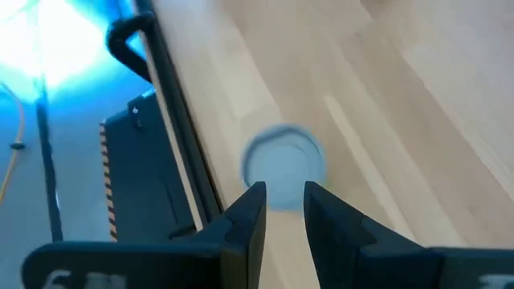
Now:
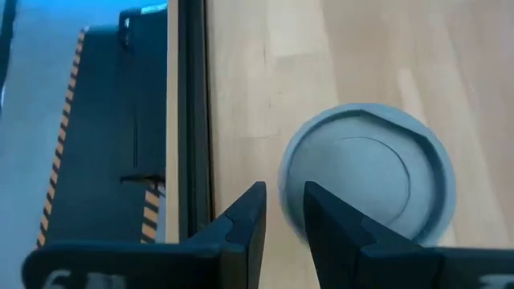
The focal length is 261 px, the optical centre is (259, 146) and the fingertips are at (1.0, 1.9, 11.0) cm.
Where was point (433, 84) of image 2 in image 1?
[349, 99]
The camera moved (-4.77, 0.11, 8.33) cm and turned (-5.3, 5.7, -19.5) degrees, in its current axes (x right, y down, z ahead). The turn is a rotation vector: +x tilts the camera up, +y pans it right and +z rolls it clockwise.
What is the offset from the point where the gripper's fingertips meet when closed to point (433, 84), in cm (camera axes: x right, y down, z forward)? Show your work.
Match in image 1: (349, 99)
Lens distortion: small
Corrected for the turn = (349, 99) rotated by (5.3, -5.7, 19.5) degrees = (337, 104)
Shift in x = 337 - 433 = -96 px
Pixels from centre = 337 - 259 = 78 px
Depth = (focal length × move right - pixels from centre × move ahead) / shift = (261 × (-4.77) - 78 × 8.33) / (-96) = (-1244.97 - 649.74) / (-96) = -1894.71 / (-96) = 19.7 cm
Right of the camera ≈ 13.4 cm
Down from the camera ≈ -4.8 cm
Offset = (right, down, depth) - fingertips = (13.4, -4.8, 19.7) - (1.0, 1.9, 11.0) = (12.4, -6.7, 8.7) cm
Is that point where the fingertips would close? no
